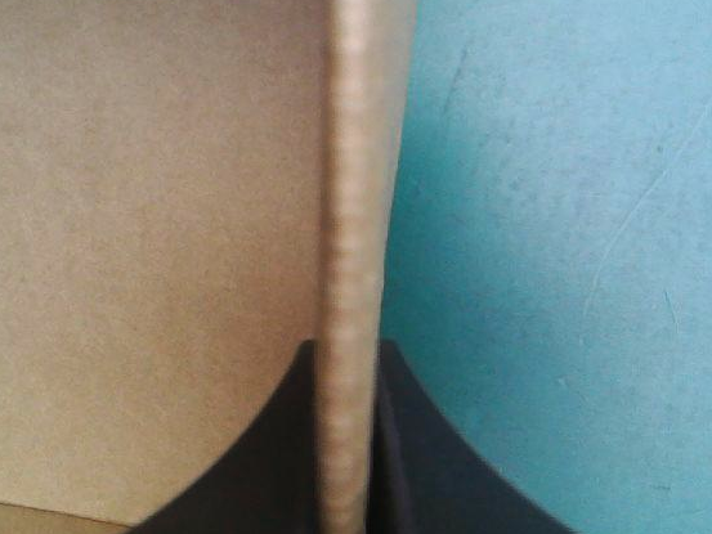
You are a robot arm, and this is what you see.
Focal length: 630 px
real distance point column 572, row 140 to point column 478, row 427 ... 0.117m
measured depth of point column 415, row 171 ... 0.260m
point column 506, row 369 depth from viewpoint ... 0.252m
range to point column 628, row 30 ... 0.241m
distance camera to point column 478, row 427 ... 0.255m
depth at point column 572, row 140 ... 0.246m
